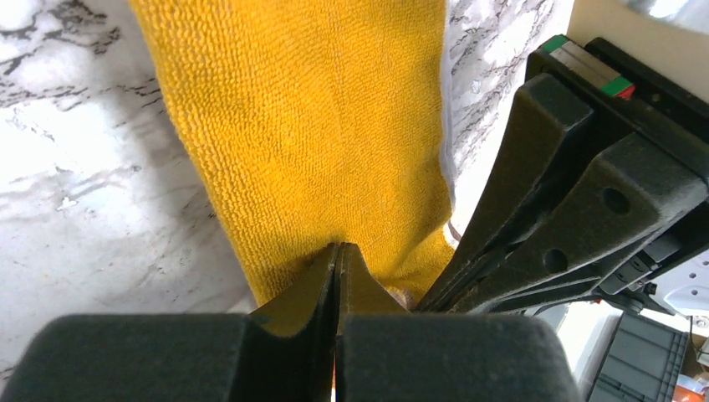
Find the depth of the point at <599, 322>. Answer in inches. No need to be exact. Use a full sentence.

Along the camera's viewing axis, the point at <599, 322> is 97 inches out.

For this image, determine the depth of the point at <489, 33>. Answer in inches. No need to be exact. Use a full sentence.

The point at <489, 33> is at a depth of 9 inches.

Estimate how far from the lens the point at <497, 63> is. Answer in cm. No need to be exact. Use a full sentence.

The distance from the camera to the point at <497, 63> is 24 centimetres.

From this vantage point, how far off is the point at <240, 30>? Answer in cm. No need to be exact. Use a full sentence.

The z-distance from the camera to the point at <240, 30> is 9 centimetres.

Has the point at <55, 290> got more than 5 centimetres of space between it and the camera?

Yes

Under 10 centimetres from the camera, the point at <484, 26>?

No

